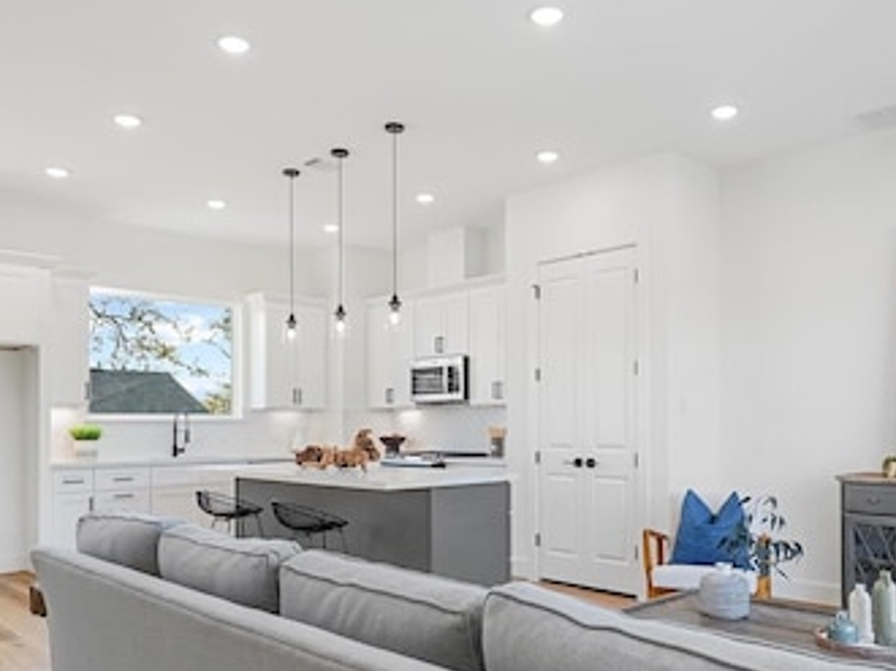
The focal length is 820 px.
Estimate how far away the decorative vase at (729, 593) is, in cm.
307.2
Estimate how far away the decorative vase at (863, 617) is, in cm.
270.3
